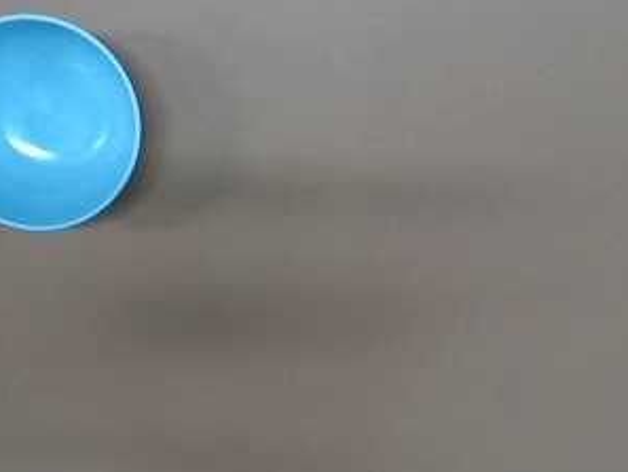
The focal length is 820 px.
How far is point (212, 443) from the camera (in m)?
0.61
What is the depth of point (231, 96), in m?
0.55
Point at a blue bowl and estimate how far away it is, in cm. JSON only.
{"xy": [32, 109], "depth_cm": 55.5}
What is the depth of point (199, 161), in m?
0.56
